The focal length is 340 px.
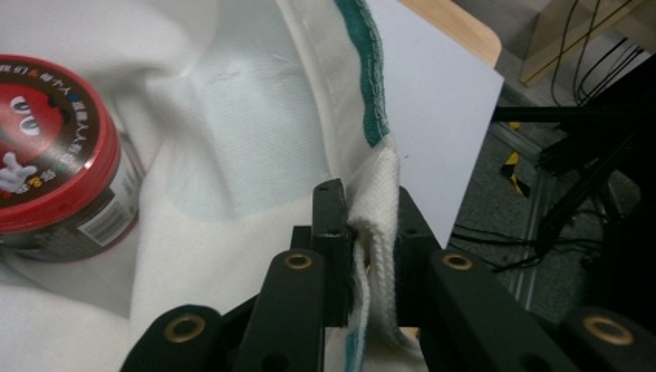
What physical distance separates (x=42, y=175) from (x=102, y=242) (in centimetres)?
5.8

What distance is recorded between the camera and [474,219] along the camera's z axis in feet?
3.39

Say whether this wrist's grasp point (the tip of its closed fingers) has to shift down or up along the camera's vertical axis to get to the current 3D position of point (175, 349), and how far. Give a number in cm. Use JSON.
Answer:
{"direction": "down", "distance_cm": 1.8}

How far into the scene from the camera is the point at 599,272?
3.346 feet

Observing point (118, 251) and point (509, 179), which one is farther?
point (509, 179)

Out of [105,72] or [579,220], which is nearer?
[105,72]

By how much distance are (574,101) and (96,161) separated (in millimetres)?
1686

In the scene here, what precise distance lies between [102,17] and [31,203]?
0.390 ft

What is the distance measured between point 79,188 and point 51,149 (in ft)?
0.05

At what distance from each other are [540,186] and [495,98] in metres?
1.03

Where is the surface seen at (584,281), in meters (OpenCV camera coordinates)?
(0.818, 0.305, 1.063)

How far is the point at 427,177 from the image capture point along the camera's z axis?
25.6 centimetres

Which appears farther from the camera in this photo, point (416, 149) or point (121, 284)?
point (416, 149)

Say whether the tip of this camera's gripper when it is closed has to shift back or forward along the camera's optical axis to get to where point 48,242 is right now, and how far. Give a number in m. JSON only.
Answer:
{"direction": "forward", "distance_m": 0.020}

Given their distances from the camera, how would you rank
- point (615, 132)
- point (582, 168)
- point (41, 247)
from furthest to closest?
point (582, 168) → point (615, 132) → point (41, 247)

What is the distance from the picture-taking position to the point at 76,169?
11.5cm

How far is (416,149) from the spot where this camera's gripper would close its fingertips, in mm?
167

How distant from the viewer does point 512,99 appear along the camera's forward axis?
1.31 metres

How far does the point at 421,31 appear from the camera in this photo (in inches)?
12.69

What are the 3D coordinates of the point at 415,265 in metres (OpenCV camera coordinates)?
(0.020, 0.019, 0.078)

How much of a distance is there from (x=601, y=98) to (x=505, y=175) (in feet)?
1.13

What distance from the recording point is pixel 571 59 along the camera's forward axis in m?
1.26

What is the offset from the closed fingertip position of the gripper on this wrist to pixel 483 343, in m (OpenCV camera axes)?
(0.015, 0.017, -0.062)

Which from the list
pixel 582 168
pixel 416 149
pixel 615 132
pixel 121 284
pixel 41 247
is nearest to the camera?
pixel 41 247

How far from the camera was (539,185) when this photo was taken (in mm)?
1163

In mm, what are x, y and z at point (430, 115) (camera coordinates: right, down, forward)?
(87, -59, 283)

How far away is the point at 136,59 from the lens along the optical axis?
17.6cm
